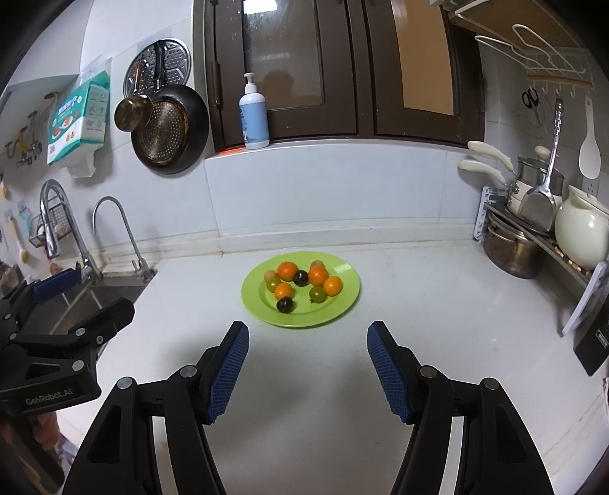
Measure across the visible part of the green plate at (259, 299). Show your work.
True size: about 21.5 cm
Edges: (241, 289), (359, 289)
Size in the image = 359 - 241 = 118 px
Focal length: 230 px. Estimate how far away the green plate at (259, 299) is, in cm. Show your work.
Distance from the camera = focal length * true size / size in the image = 230 * 21.5 / 118 = 41.9 cm
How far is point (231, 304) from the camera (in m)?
0.42
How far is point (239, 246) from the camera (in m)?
0.58
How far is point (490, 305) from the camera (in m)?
0.35
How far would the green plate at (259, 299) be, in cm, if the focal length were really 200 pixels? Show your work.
Distance from the camera = focal length * true size / size in the image = 200 * 21.5 / 118 = 36.4 cm
